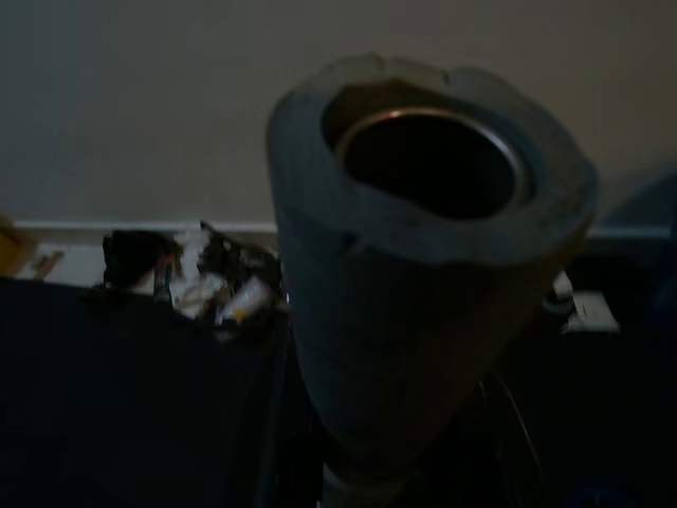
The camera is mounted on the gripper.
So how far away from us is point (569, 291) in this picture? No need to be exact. ~693 millimetres
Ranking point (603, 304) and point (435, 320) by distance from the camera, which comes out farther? point (603, 304)
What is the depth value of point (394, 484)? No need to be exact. ~77 millimetres
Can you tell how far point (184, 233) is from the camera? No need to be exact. ~968 millimetres
